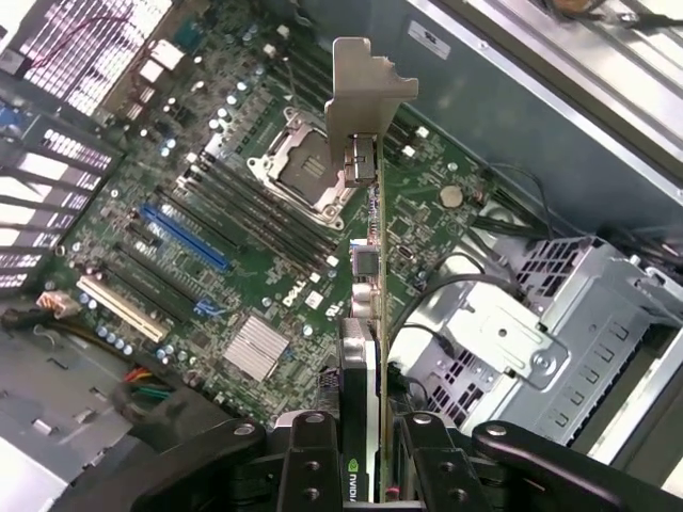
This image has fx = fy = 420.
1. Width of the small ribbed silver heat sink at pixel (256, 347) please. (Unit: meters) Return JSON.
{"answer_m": 0.043}
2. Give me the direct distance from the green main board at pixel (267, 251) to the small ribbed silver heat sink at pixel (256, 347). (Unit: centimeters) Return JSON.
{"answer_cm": 8.4}
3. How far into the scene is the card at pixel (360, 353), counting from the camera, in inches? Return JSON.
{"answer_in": 5.5}
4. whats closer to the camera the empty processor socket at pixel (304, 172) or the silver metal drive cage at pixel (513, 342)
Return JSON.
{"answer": "silver metal drive cage"}
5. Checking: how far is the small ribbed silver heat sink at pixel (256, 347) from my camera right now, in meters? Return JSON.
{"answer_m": 0.366}
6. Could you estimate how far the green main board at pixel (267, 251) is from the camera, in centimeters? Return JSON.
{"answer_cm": 37.2}
